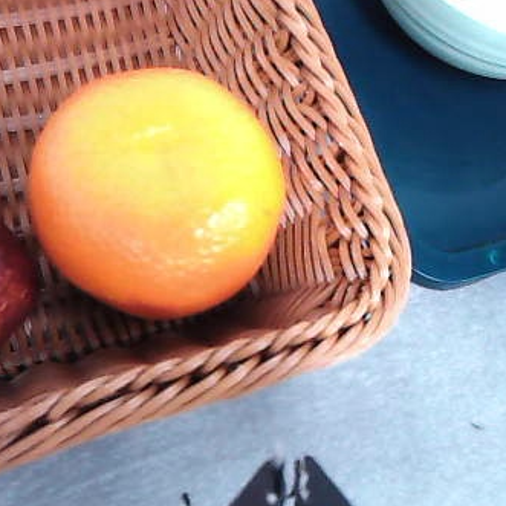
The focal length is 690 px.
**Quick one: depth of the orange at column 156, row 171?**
8 inches

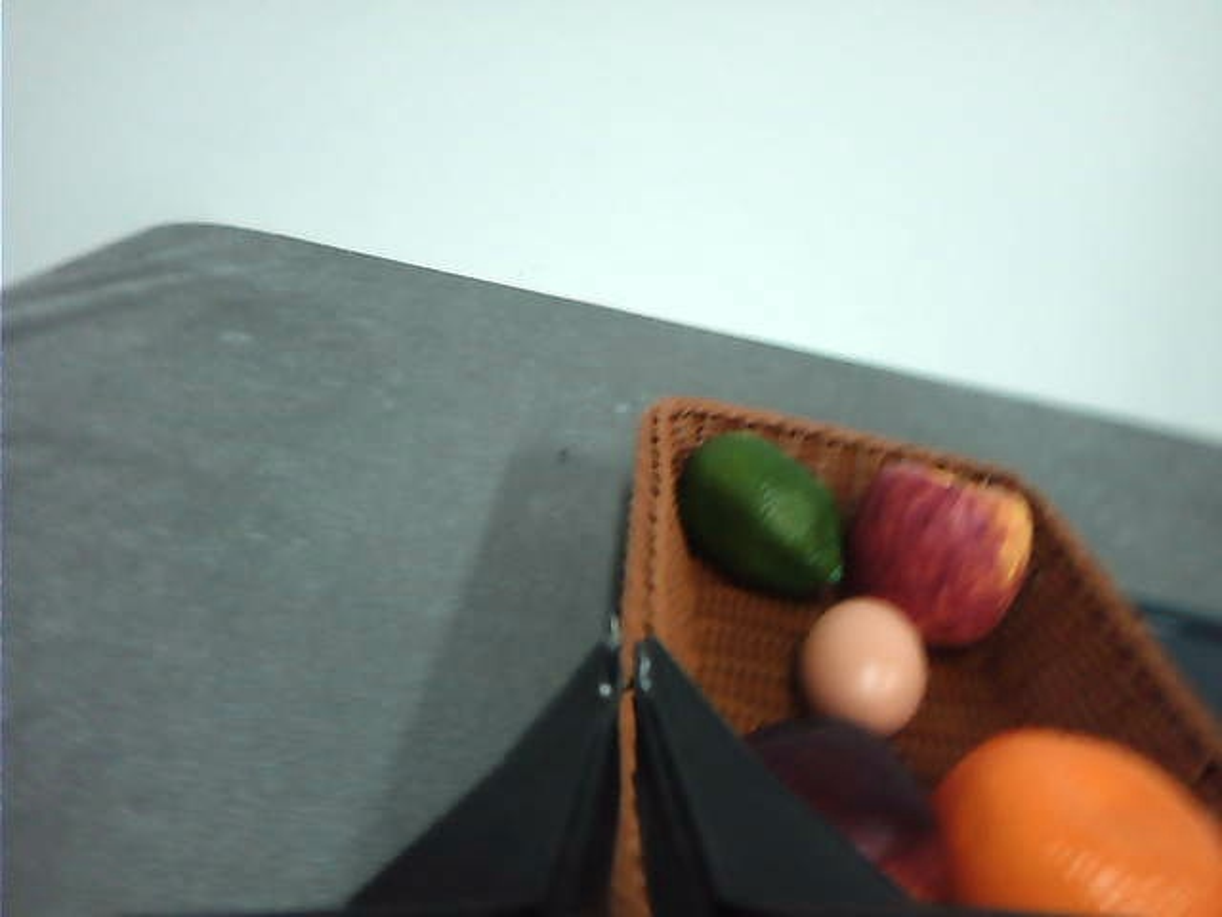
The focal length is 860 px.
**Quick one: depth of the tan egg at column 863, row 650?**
12 inches

